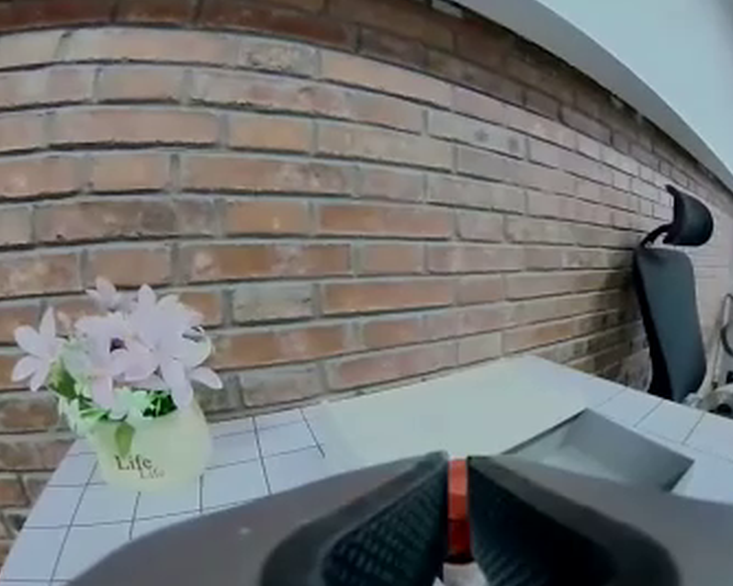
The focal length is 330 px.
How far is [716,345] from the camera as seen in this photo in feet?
4.530

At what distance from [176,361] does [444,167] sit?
478 mm

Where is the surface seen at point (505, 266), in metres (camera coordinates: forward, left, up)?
(0.612, -0.273, 0.053)

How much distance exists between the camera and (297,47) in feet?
1.421

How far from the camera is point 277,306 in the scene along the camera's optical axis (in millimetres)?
471

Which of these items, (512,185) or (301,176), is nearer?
(301,176)

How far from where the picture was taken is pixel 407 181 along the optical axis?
518 mm

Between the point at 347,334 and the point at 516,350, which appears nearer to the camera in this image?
the point at 347,334

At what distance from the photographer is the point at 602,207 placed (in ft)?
2.364

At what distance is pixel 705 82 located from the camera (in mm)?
693

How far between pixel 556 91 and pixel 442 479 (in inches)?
33.67

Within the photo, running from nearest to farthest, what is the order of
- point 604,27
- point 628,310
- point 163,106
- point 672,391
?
1. point 163,106
2. point 604,27
3. point 672,391
4. point 628,310

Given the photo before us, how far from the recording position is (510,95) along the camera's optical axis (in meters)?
0.573

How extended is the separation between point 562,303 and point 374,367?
487mm

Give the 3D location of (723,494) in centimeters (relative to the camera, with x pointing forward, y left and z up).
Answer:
(17.0, -32.8, -20.4)

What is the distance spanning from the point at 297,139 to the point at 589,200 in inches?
27.55

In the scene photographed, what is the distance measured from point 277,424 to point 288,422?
0.049ft

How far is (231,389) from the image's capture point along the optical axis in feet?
1.504

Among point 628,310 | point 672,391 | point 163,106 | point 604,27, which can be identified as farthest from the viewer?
point 628,310

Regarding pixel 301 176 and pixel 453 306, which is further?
pixel 453 306

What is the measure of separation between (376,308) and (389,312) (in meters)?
0.024

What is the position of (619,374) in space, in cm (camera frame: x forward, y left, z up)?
(84.6, -80.3, -27.2)

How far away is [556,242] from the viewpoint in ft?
2.173
